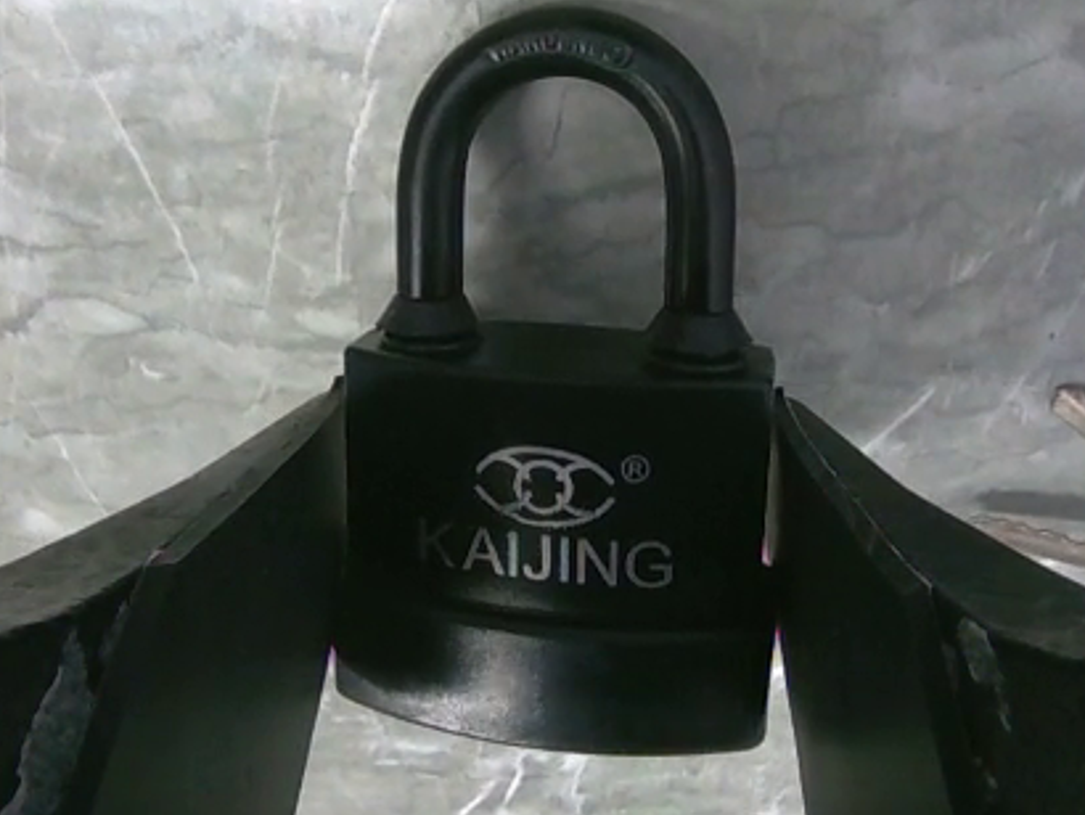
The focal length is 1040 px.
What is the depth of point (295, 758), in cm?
11.1
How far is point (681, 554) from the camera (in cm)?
12.6
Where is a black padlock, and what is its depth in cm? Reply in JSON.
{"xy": [559, 482], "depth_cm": 12.5}
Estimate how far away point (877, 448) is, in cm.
16.7
